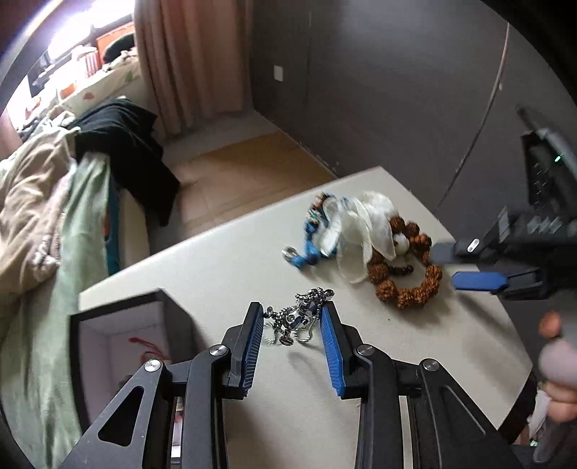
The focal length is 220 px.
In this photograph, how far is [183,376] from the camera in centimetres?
6.7

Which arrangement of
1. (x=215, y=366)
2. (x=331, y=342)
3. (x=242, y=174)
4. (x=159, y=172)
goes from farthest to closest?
1. (x=242, y=174)
2. (x=159, y=172)
3. (x=331, y=342)
4. (x=215, y=366)

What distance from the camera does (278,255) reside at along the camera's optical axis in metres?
0.21

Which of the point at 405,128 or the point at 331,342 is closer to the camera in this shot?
the point at 331,342

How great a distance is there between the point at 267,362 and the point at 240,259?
0.10m

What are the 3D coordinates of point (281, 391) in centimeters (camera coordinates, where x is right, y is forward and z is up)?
(-0.7, 14.5, -10.7)

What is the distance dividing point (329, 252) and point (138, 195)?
0.73 metres

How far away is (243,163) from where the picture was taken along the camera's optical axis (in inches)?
39.56

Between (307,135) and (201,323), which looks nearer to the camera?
(201,323)

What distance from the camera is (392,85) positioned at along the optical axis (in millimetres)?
469

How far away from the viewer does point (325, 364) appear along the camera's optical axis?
0.16m

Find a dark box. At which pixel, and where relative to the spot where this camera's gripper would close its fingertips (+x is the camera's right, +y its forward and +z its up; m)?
[119, 325], offset (-0.148, 0.012, -0.030)

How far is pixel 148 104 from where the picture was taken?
2.910 feet

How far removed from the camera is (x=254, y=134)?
1177 millimetres

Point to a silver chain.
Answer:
(298,321)

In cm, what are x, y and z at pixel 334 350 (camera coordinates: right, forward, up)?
(1.8, 8.4, -4.1)

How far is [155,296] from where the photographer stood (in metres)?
0.13

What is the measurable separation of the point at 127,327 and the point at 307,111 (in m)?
1.06

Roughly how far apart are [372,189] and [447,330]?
7.38 inches
